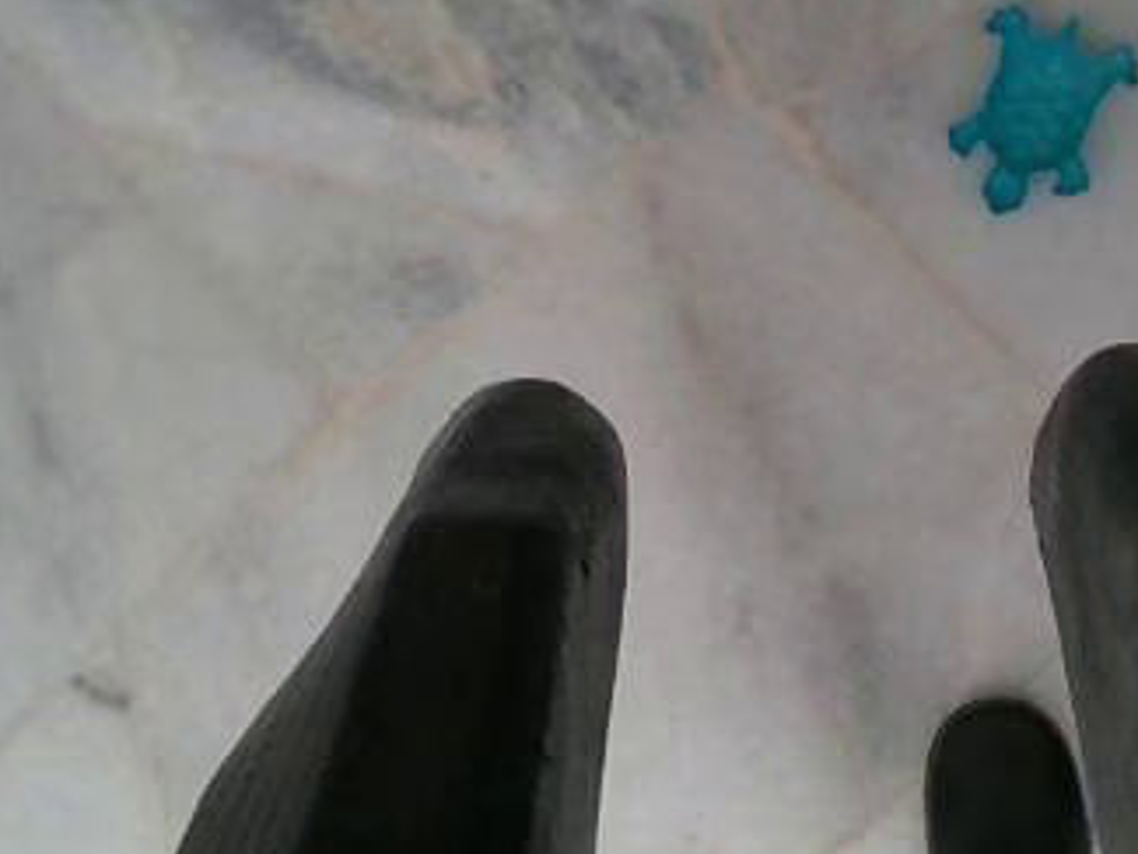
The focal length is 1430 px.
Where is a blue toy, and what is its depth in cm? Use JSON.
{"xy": [1038, 106], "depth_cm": 65.2}
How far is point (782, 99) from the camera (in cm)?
66.9
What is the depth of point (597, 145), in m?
0.679
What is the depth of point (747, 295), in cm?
66.5
